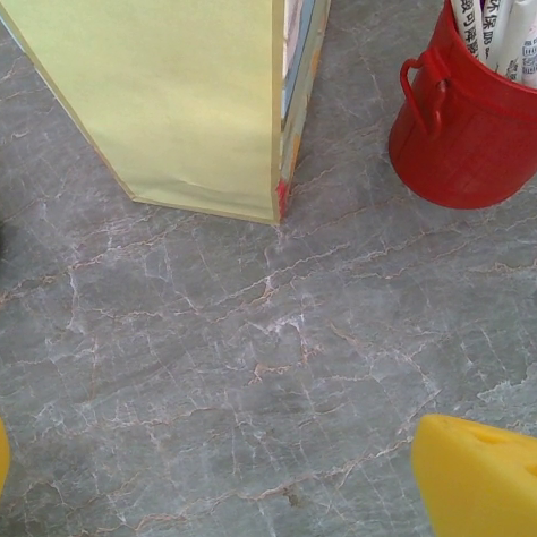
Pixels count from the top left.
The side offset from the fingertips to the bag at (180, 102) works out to 0.5 in left.
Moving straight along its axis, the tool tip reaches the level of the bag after 5.3 in.
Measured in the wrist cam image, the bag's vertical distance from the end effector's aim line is 2.1 in up.
